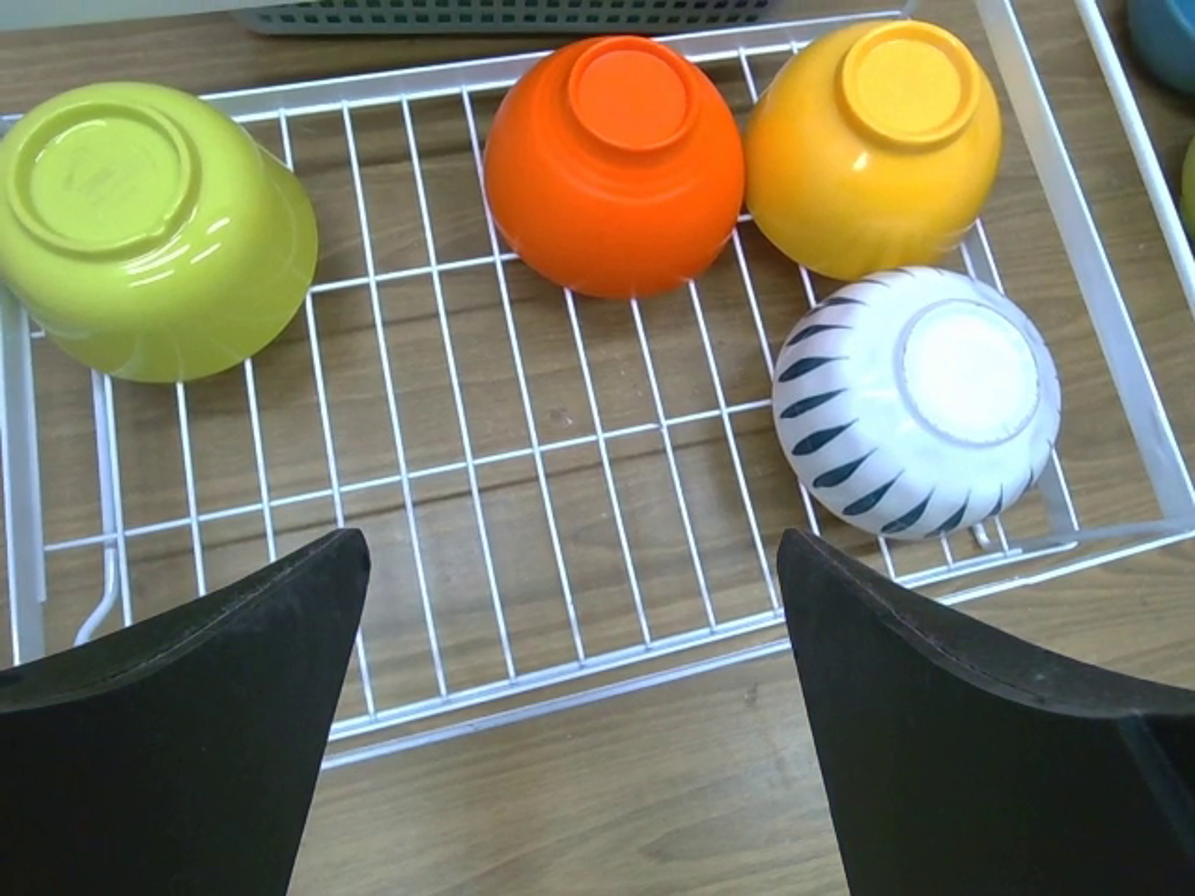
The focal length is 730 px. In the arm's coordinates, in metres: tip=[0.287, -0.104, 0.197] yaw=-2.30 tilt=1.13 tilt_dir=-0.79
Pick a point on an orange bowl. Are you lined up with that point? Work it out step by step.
Orange bowl: pixel (611, 148)
Where the gripper would land if lowered straight down: (539, 602)
Gap right in the image ≈ 0.020 m
Gap up in the image ≈ 0.153 m
Image right, in the arm's axes = (cos(yaw), sin(yaw)) = (cos(-2.30), sin(-2.30)) = (-0.666, -0.746)
Image up, in the arm's axes = (-sin(yaw), cos(yaw)) = (0.746, -0.666)
Move = gap right × image right + gap up × image up = 0.020 × (-0.666, -0.746) + 0.153 × (0.746, -0.666) = (0.101, -0.117) m
Goal = tip + move = (0.287, -0.104) + (0.101, -0.117) = (0.388, -0.221) m
Distance to move = √(0.101² + (-0.117)²) = 0.155 m
Lined up (within 0.02 m)? 0.155 ≥ 0.02, so no
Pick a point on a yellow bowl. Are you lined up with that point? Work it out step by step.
Yellow bowl: pixel (159, 252)
Where the gripper would land if lowered straight down: (539, 602)
Gap right in the image ≈ -0.132 m
Gap up in the image ≈ 0.109 m
Image right, in the arm's axes = (cos(yaw), sin(yaw)) = (cos(-2.30), sin(-2.30)) = (-0.666, -0.746)
Image up, in the arm's axes = (-sin(yaw), cos(yaw)) = (0.746, -0.666)
Move = gap right × image right + gap up × image up = -0.132 × (-0.666, -0.746) + 0.109 × (0.746, -0.666) = (0.169, 0.026) m
Goal = tip + move = (0.287, -0.104) + (0.169, 0.026) = (0.456, -0.078) m
Distance to move = √(0.169² + 0.026²) = 0.171 m
Lined up (within 0.02 m)? 0.171 ≥ 0.02, so no
